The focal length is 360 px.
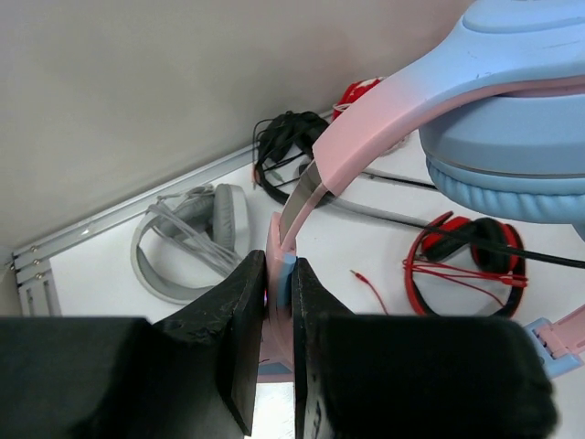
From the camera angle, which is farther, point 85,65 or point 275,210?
point 275,210

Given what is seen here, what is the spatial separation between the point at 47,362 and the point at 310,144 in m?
0.637

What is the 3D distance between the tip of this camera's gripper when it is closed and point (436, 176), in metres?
0.070

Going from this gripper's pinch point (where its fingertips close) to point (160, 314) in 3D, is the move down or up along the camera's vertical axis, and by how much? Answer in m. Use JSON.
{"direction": "down", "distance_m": 0.127}

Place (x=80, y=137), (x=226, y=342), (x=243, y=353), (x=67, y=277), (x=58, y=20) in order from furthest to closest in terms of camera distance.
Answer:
(x=67, y=277)
(x=80, y=137)
(x=58, y=20)
(x=243, y=353)
(x=226, y=342)

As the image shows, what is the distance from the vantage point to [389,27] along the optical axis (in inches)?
25.38

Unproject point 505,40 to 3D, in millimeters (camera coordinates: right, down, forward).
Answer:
(53, -45, 88)

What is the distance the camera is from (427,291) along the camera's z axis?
55.6 cm

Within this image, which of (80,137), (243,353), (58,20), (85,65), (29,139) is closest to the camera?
(243,353)

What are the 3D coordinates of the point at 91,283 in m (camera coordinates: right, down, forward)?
(-0.334, 0.100, 0.592)

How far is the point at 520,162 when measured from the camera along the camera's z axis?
0.095 meters

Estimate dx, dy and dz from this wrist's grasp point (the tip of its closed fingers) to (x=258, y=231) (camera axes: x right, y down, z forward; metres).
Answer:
(-0.053, -0.001, 0.471)

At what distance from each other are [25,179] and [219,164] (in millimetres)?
314

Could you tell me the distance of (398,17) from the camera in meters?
0.636

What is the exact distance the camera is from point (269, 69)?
23.36 inches

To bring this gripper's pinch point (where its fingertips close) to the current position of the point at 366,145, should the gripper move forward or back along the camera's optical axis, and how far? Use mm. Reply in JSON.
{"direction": "back", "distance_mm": 51}

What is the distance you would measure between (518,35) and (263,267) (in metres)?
0.104

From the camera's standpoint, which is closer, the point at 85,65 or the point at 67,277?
the point at 85,65

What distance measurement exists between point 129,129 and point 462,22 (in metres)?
0.560

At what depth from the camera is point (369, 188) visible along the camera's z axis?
64.9 centimetres

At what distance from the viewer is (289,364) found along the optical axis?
150mm

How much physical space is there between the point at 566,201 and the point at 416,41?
0.731 metres

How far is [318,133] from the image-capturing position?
62.5cm

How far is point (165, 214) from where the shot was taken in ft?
1.778

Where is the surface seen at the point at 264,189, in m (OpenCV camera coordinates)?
(-0.048, -0.057, 0.622)

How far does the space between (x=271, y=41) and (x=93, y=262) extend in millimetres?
467

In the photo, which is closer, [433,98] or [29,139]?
[433,98]
